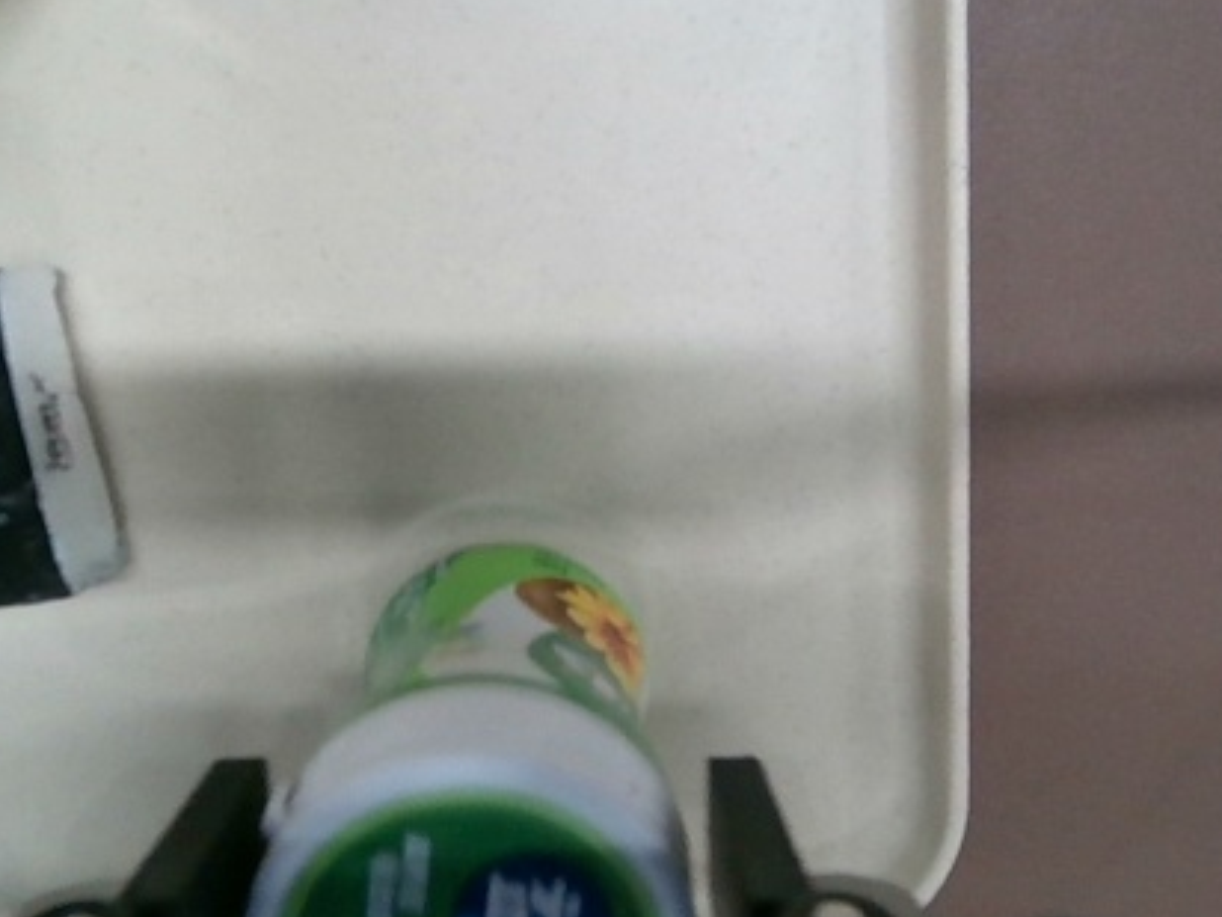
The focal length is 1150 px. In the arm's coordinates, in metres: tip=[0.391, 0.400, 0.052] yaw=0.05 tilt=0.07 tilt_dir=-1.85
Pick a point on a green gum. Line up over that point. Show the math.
Green gum: pixel (487, 882)
Spot straight below the gripper: (496, 798)
Error right in the image: about 0.001 m
Error up in the image: about 0.004 m
Image right, in the arm's axes = (cos(yaw), sin(yaw)) = (cos(0.05), sin(0.05)) = (0.999, 0.050)
Image up, in the arm's axes = (-sin(yaw), cos(yaw)) = (-0.050, 0.999)
Move = error right * image right + error up * image up = 0.001 * (0.999, 0.050) + 0.004 * (-0.050, 0.999) = (0.001, 0.004) m
Target = tip + move = (0.391, 0.400) + (0.001, 0.004) = (0.392, 0.404) m
Distance to move = sqrt(0.001^2 + 0.004^2) = 0.004 m
Already lined up (within 0.02 m)? 0.004 < 0.02, so yes
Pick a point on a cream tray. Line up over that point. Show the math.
Cream tray: pixel (585, 81)
Spot straight below the gripper: (496, 798)
Error right in the image: about 0.013 m
Error up in the image: about 0.098 m
Image right, in the arm's axes = (cos(yaw), sin(yaw)) = (cos(0.05), sin(0.05)) = (0.999, 0.050)
Image up, in the arm's axes = (-sin(yaw), cos(yaw)) = (-0.050, 0.999)
Move = error right * image right + error up * image up = 0.013 * (0.999, 0.050) + 0.098 * (-0.050, 0.999) = (0.008, 0.099) m
Target = tip + move = (0.391, 0.400) + (0.008, 0.099) = (0.399, 0.499) m
Distance to move = sqrt(0.008^2 + 0.099^2) = 0.099 m
Already lined up (within 0.02 m)? 0.099 >= 0.02, so no
